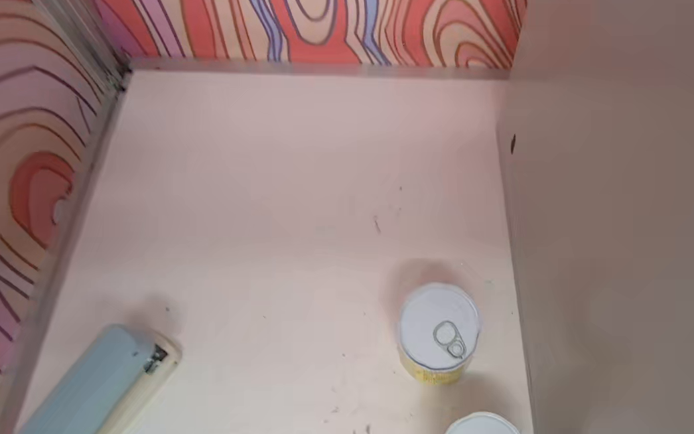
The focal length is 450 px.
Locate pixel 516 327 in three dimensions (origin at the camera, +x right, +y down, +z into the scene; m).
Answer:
(0.174, 0.106, 0.423)

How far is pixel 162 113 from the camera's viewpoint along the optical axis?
0.611 m

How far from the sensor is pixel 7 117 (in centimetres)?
55.3

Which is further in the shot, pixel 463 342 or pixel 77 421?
pixel 77 421

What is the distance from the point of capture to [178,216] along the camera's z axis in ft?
1.763

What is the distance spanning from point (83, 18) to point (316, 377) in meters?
0.488

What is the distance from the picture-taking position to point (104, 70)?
0.674 meters

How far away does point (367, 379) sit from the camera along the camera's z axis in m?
0.423

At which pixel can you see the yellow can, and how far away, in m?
(439, 334), 0.373 m

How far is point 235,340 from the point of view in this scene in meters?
0.461

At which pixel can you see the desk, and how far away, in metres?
[253,185], 0.545 metres

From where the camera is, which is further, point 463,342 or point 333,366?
point 333,366

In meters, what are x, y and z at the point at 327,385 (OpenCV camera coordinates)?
(-0.014, 0.149, 0.427)

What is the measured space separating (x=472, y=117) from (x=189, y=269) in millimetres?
364

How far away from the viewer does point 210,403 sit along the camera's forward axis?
435mm

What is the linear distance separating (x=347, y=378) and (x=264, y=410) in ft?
0.254

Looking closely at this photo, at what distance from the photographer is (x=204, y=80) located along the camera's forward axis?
0.632 meters

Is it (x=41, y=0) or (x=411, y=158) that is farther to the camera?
(x=41, y=0)

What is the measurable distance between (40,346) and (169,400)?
0.143 meters
